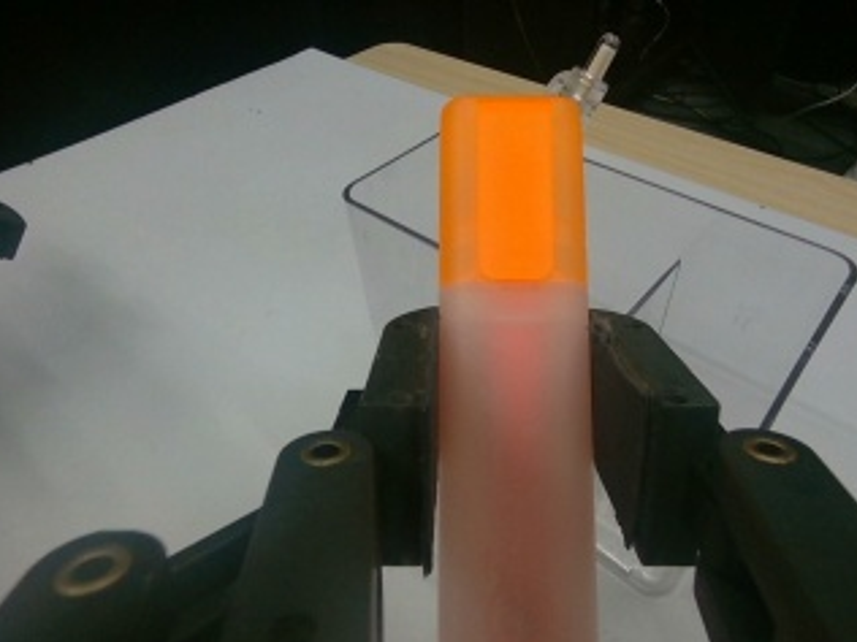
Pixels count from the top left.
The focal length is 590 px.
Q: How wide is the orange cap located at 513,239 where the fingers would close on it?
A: To fit around the orange cap located at 513,239, the fingers should spread 2.3 centimetres.
